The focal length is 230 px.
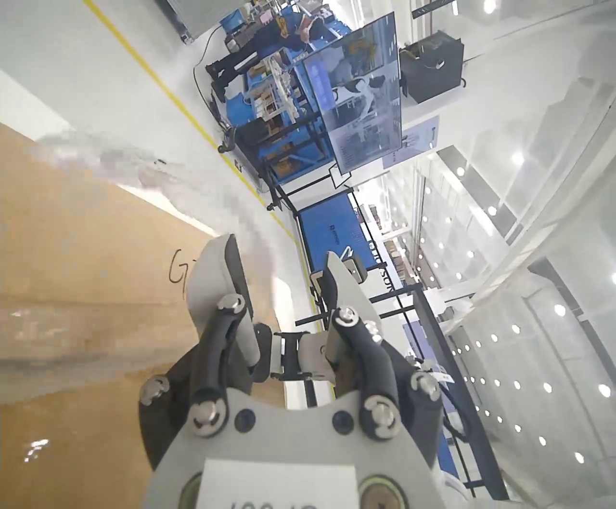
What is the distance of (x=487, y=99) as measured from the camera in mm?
2729

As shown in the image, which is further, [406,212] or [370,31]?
[406,212]

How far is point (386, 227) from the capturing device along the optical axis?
6.70 m

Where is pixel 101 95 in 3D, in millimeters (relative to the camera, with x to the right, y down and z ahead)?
(-998, -847, 1102)

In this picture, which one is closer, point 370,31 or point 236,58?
point 370,31

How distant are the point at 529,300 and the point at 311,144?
17.039ft

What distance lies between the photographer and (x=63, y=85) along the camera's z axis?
35.70 inches

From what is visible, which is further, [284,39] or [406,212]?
[406,212]

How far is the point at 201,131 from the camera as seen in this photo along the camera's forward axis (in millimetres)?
1999

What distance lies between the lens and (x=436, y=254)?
6.72m

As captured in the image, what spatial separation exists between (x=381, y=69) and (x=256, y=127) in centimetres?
126.8

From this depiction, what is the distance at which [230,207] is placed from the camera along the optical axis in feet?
6.70

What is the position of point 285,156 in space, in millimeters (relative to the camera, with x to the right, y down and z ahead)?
(-109, -1242, 2796)

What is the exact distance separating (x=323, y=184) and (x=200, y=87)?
2.00m

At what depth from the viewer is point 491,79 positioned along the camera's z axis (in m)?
2.55

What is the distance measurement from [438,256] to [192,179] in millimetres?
7130

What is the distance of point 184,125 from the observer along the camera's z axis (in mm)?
1778
